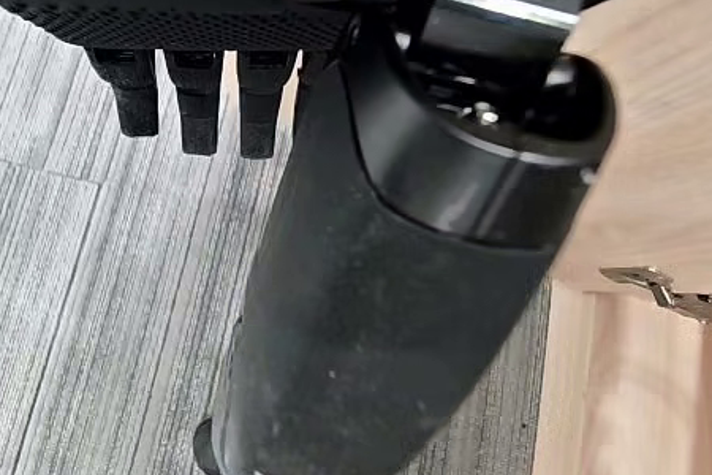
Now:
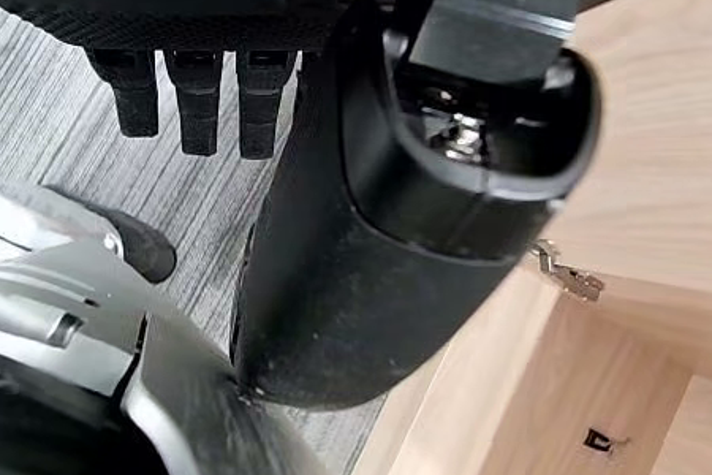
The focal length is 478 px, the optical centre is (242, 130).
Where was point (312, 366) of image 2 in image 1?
on the gripper
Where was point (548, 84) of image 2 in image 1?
on the gripper
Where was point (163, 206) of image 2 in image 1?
[182, 344]
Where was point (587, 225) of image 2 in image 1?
[673, 243]
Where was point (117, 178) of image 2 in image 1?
[126, 325]
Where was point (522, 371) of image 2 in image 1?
[684, 444]
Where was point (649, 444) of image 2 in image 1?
out of view
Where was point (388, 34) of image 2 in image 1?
on the gripper
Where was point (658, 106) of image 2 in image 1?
[658, 83]
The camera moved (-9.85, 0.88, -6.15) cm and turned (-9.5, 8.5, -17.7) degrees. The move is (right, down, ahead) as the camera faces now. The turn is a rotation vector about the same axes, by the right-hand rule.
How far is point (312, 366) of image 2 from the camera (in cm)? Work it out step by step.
Match in image 1: it moves with the camera, so can't triangulate
Depth by eye ≈ 7.4 cm
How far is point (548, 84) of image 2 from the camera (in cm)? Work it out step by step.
Match in image 1: it moves with the camera, so can't triangulate
Depth by eye ≈ 5.1 cm
